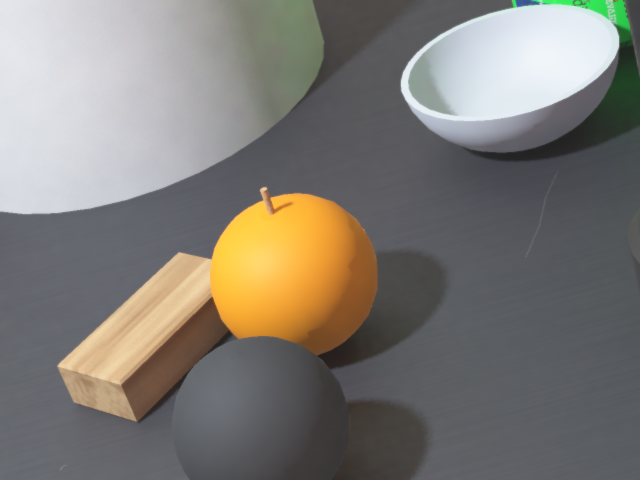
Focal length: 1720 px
### Could you estimate how much farther the block at (147, 342) is from the camera than the ball at (260, 414)? No need to be exact. Tell me briefly.
Something like 0.10 m.

### Point (417, 438) and the bowl at (513, 76): which is further from the camera? Tell me briefly.
I'd go with the bowl at (513, 76).

### What depth would a depth sensor at the camera report for point (124, 399)? No need to be exact. Tell me briefly.
It's roughly 0.61 m from the lens.

### what depth is point (251, 368) at
No need to be exact. Tell me briefly.
0.53 m.

### How much distance separates the camera from point (44, 25)? No need to be exact. Tell me briefly.
The camera is 0.70 m from point (44, 25).

### Calculate the distance from the ball at (260, 414) to the block at (147, 342). No need to be exact. Tell me briefly.
That's roughly 0.11 m.

### Estimate how far from the lens point (25, 171) is. No need to be exact. Tell me briefly.
0.75 m.

### is the camera less than 0.6 m away from point (210, 67)
Return a boolean.
False

